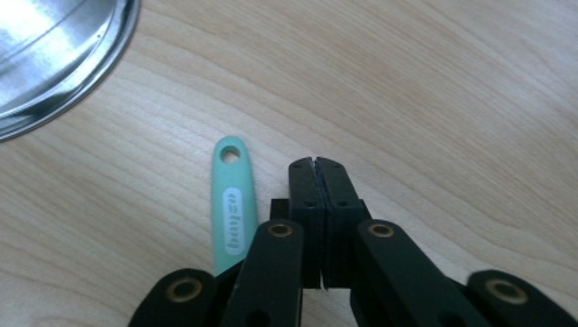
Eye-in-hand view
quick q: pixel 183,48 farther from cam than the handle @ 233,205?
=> yep
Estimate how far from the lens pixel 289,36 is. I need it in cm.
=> 14.5 cm
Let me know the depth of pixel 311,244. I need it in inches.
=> 3.1 in
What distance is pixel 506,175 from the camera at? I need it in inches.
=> 5.2 in
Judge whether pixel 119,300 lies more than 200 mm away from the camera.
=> nope
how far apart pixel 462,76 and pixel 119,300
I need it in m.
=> 0.179 m
